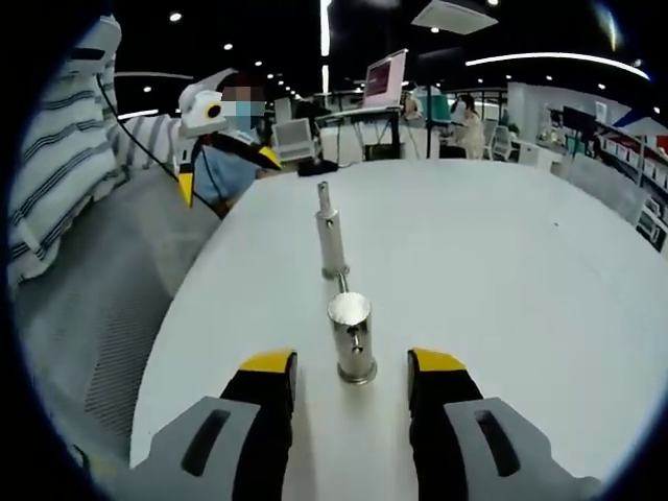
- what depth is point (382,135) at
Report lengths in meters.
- 1.832 m.
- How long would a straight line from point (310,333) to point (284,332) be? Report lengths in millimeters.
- 21 mm.
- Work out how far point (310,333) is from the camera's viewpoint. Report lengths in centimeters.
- 16.0 cm.
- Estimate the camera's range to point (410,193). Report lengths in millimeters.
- 382 mm.
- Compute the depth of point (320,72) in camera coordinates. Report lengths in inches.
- 157.5 in.
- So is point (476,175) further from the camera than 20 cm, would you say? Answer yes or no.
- Yes.
